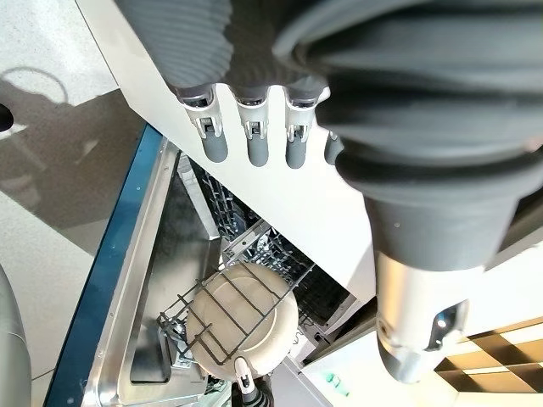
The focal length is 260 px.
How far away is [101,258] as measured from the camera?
0.432 m

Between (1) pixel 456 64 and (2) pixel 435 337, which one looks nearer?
(1) pixel 456 64

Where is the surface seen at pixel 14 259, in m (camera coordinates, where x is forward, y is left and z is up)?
(0.749, 0.740, -0.114)

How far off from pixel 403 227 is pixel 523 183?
2.3 centimetres

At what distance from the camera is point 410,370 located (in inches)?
3.87

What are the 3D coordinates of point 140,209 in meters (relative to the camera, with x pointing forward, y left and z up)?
(0.472, 0.241, 0.016)

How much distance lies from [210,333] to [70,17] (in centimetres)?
66.5

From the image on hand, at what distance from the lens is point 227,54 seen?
7.9cm

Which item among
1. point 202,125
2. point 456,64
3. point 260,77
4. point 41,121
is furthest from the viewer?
point 41,121

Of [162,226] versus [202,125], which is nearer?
[202,125]

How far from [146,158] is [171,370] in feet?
1.383

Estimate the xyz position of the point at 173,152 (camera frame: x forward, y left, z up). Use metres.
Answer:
(0.556, 0.215, 0.140)

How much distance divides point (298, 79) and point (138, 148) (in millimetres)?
568

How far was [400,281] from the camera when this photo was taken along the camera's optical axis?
75 mm

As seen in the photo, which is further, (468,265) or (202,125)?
(202,125)

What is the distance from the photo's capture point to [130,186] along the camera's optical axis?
0.508 metres

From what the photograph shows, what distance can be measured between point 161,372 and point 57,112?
608mm

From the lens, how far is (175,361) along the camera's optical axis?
499 mm

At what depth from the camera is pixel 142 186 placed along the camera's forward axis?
1.664 feet

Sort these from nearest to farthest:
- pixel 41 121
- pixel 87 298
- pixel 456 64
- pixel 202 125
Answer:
1. pixel 456 64
2. pixel 202 125
3. pixel 87 298
4. pixel 41 121

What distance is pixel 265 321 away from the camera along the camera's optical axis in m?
0.413

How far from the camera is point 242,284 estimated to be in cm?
44.9

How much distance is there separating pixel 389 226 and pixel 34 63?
2.495 ft
